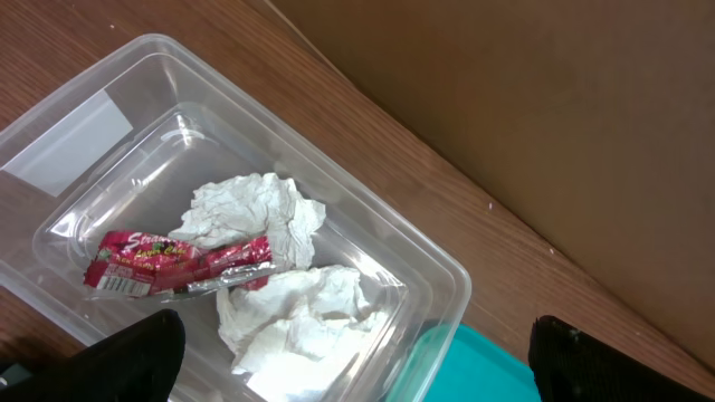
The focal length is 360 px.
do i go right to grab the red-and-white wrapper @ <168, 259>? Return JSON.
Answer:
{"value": false}
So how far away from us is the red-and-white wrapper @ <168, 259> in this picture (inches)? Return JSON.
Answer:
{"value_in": 11.6}
